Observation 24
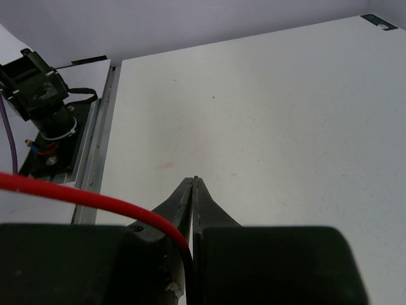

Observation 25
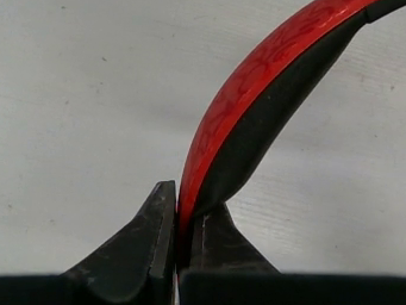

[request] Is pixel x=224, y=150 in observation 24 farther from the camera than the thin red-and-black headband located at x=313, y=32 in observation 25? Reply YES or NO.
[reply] YES
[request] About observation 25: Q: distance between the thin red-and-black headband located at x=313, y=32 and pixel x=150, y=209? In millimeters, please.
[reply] approx. 59 mm
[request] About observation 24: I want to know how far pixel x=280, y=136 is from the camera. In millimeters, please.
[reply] approx. 407 mm
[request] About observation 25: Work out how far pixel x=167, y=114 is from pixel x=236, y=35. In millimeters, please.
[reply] approx. 78 mm
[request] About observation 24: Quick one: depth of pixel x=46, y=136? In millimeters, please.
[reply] approx. 446 mm
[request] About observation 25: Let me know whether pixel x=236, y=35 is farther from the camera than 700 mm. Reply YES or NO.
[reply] NO
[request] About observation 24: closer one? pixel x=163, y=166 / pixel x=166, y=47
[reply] pixel x=163, y=166
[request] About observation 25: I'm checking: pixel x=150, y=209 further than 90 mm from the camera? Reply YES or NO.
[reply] YES
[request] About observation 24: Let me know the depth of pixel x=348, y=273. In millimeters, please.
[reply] approx. 30 mm
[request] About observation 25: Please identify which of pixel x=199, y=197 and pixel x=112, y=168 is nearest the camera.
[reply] pixel x=199, y=197
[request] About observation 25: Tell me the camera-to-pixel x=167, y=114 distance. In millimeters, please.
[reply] approx. 355 mm
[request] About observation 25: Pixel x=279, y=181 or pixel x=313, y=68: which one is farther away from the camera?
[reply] pixel x=279, y=181
